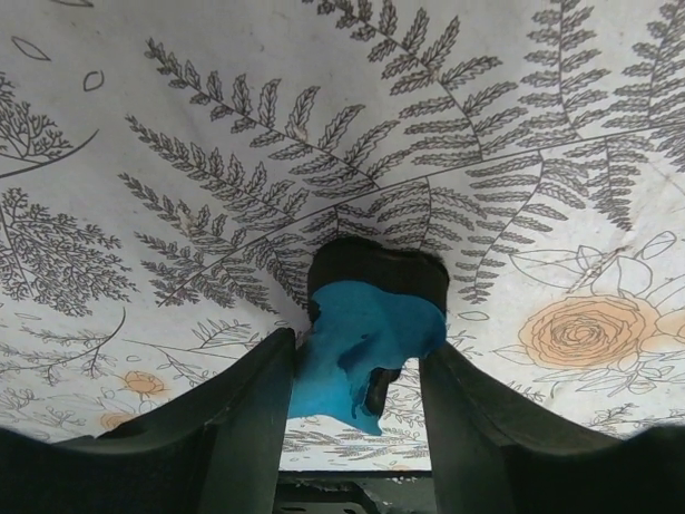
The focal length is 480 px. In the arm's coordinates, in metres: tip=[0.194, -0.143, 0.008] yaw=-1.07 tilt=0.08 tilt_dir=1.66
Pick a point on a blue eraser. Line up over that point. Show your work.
Blue eraser: pixel (365, 335)
Where the gripper would land: (356, 335)
Error right in the picture ~ 0.004 m
Error up in the picture ~ 0.018 m
Picture right, in the arm's axes = (cos(yaw), sin(yaw)) = (cos(-1.07), sin(-1.07)) = (0.480, -0.877)
Picture up, in the arm's axes = (-sin(yaw), cos(yaw)) = (0.877, 0.480)
Move = error right * picture right + error up * picture up = 0.004 * (0.480, -0.877) + 0.018 * (0.877, 0.480) = (0.018, 0.005) m
New position = tip + move = (0.194, -0.143) + (0.018, 0.005) = (0.212, -0.138) m
Length of the move = sqrt(0.018**2 + 0.005**2) = 0.019 m
Lined up before moving (within 0.02 m)? 0.019 < 0.02, so yes
